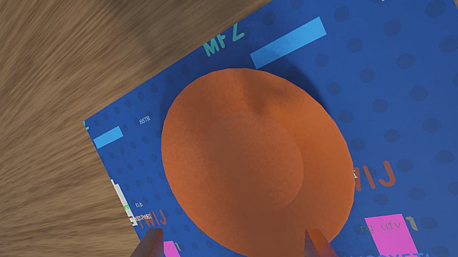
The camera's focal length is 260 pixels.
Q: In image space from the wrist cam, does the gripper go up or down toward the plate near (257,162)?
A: up
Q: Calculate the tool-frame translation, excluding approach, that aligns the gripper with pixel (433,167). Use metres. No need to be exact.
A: right 0.13m and up 0.03m
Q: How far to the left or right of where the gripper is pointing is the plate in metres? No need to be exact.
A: right 0.02m
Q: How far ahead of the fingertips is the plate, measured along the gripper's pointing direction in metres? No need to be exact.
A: 0.08m
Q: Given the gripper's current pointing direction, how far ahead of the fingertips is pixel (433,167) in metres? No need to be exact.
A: 0.03m
